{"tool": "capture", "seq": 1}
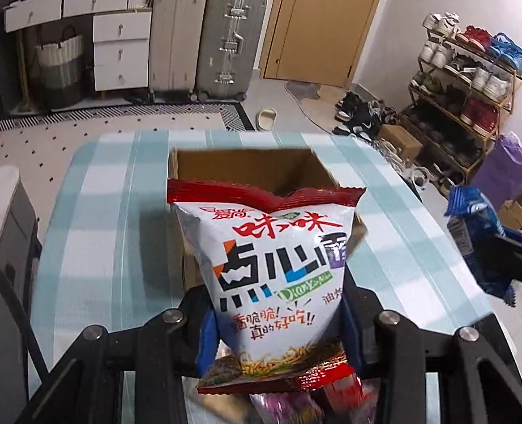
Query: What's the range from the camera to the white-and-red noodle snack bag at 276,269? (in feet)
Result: 0.3 feet
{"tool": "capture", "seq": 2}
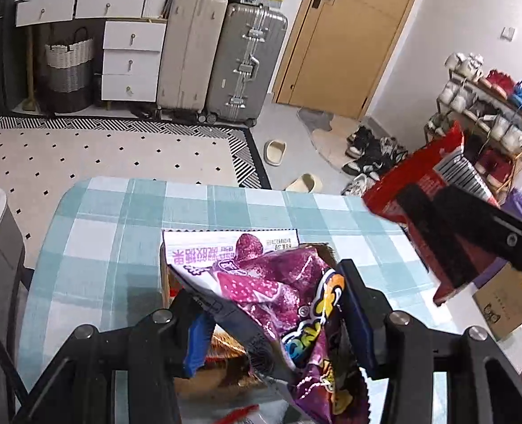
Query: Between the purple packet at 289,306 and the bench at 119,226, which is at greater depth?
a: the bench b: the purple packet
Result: a
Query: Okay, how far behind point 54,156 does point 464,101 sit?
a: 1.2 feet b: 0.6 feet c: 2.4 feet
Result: a
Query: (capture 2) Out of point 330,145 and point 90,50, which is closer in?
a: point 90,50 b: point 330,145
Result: a
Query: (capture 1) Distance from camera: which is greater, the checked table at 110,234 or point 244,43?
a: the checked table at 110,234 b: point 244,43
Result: b
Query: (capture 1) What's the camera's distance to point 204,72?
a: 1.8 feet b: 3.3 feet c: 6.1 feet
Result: c
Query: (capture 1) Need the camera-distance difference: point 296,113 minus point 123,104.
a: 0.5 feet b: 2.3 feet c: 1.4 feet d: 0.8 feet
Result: c
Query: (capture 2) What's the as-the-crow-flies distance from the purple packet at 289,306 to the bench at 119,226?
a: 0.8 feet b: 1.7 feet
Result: b
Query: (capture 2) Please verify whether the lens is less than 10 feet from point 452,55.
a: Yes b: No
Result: a
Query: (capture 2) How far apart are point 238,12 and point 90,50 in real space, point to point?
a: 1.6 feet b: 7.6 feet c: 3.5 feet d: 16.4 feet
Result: c
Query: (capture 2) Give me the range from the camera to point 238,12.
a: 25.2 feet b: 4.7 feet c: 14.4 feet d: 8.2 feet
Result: b
